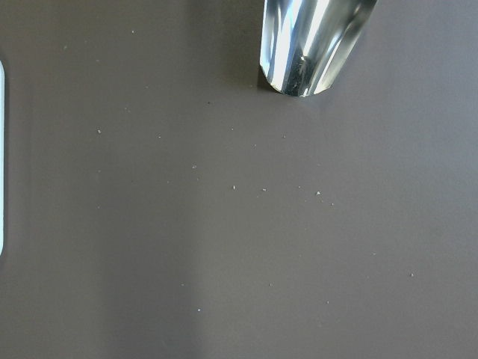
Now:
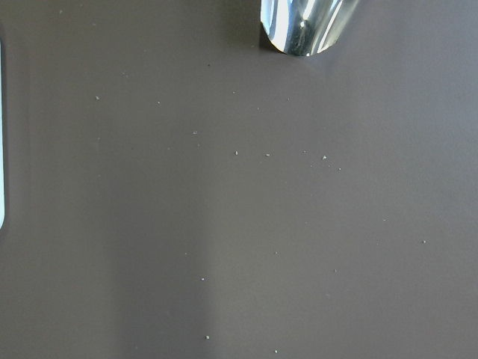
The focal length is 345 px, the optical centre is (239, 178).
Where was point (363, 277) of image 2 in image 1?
[353, 308]
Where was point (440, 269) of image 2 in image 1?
[426, 301]
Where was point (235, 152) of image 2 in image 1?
[233, 187]
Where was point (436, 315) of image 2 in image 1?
[422, 346]
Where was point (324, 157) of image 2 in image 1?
[318, 193]
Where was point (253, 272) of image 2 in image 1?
[248, 303]
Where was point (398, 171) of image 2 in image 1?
[388, 207]
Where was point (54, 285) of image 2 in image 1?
[50, 314]
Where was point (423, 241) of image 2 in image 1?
[411, 275]
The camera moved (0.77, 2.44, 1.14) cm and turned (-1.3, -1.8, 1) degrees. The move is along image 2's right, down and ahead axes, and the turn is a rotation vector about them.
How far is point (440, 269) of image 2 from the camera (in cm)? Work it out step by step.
Same point in image 1: (426, 301)
Lens distortion: small
Corrected for the turn = (426, 301) rotated by (1.3, 1.8, -1) degrees = (441, 291)
Shift in y = 291 - 269 = 22 px
Pixels from centre = 291 - 178 = 113 px
Depth = (focal length × move down - pixels from centre × move ahead) / shift = (345 × 2.44 - 113 × 1.14) / 22 = (841.8 - 128.82) / 22 = 712.98 / 22 = 32.4 cm
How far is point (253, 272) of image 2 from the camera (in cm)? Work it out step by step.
Same point in image 1: (248, 303)
Lens distortion: small
Corrected for the turn = (248, 303) rotated by (1.3, 1.8, -1) degrees = (261, 294)
Shift in y = 294 - 272 = 22 px
Pixels from centre = 294 - 178 = 116 px
Depth = (focal length × move down - pixels from centre × move ahead) / shift = (345 × 2.44 - 116 × 1.14) / 22 = (841.8 - 132.24) / 22 = 709.56 / 22 = 32.3 cm
